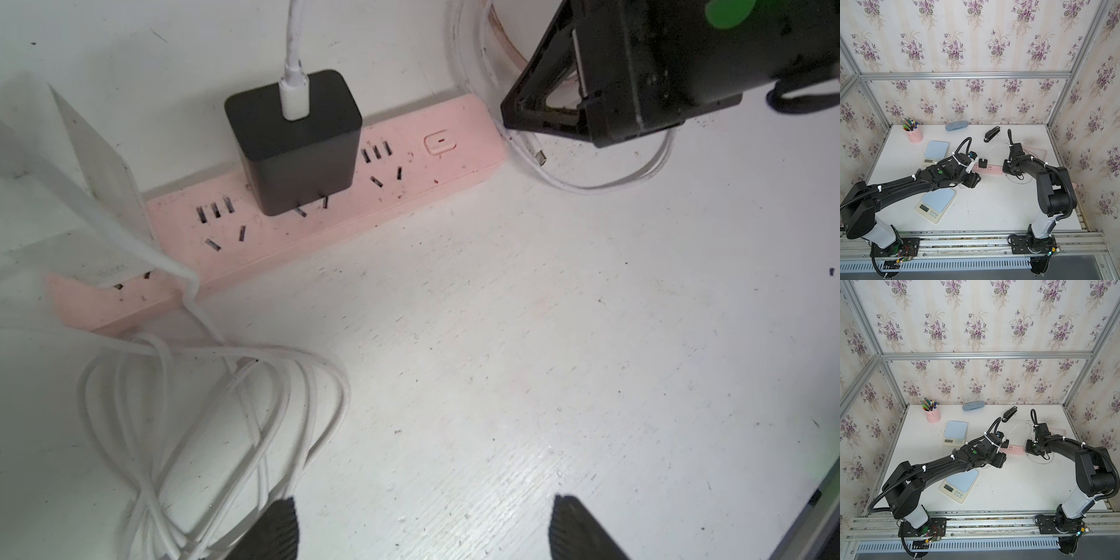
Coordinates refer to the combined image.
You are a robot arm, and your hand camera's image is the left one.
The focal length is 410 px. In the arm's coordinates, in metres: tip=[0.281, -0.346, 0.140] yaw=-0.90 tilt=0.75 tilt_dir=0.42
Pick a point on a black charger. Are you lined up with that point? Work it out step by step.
Black charger: pixel (292, 139)
Where the gripper would land if lowered straight down: (372, 453)
Offset right in the picture ≈ -0.042 m
Offset up in the picture ≈ 0.116 m
Picture right, in the arm's axes = (cos(yaw), sin(yaw)) = (cos(-0.90), sin(-0.90)) = (0.622, -0.783)
Picture up, in the arm's axes = (-sin(yaw), cos(yaw)) = (0.783, 0.622)
Move = offset right × picture right + offset up × picture up = -0.042 × (0.622, -0.783) + 0.116 × (0.783, 0.622) = (0.065, 0.105) m
New position = tip + move = (0.281, -0.346) + (0.065, 0.105) = (0.346, -0.241) m
Length of the move = √(0.065² + 0.105²) = 0.123 m
Lined up (within 0.02 m)? 0.123 ≥ 0.02, so no
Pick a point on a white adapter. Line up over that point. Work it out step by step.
White adapter: pixel (100, 177)
Where the gripper would land if lowered straight down: (372, 453)
Offset right in the picture ≈ -0.107 m
Offset up in the picture ≈ 0.097 m
Picture right, in the arm's axes = (cos(yaw), sin(yaw)) = (cos(-0.90), sin(-0.90)) = (0.622, -0.783)
Picture up, in the arm's axes = (-sin(yaw), cos(yaw)) = (0.783, 0.622)
Move = offset right × picture right + offset up × picture up = -0.107 × (0.622, -0.783) + 0.097 × (0.783, 0.622) = (0.009, 0.144) m
New position = tip + move = (0.281, -0.346) + (0.009, 0.144) = (0.290, -0.202) m
Length of the move = √(0.009² + 0.144²) = 0.144 m
Already lined up (within 0.02 m)? 0.144 ≥ 0.02, so no
